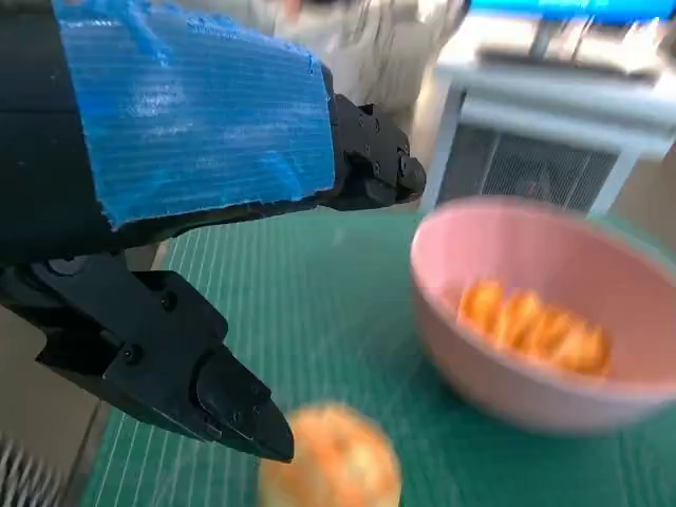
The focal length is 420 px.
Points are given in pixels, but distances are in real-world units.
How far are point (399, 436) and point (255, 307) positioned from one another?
0.161 meters

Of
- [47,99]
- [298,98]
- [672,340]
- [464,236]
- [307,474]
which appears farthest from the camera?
[464,236]

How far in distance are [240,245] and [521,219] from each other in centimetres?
27.5

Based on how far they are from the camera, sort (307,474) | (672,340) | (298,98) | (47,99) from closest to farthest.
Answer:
(47,99) → (298,98) → (307,474) → (672,340)

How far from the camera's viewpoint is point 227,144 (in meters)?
0.065

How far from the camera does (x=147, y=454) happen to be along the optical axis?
24.9cm

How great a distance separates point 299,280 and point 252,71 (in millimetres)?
337

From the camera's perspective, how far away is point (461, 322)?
0.231 metres

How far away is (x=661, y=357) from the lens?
0.866 feet

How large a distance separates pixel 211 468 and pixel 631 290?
12.73 inches

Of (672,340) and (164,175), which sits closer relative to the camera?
(164,175)

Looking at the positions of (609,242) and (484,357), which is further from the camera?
(609,242)

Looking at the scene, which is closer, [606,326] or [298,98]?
[298,98]

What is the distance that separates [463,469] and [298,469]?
0.435 ft

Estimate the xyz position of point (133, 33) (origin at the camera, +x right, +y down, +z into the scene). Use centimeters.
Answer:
(-2.6, -2.9, 5.4)

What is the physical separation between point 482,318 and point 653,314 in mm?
120

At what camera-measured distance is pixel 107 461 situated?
24.3 cm

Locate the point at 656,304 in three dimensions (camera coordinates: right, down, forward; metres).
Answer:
(0.228, 0.035, 0.292)

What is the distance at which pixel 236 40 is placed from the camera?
64 millimetres

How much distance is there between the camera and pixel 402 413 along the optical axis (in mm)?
291

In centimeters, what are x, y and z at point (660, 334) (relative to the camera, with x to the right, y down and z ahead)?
(21.9, 5.3, 27.7)

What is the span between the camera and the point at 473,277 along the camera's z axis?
38.7cm

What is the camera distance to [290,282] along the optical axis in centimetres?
39.4
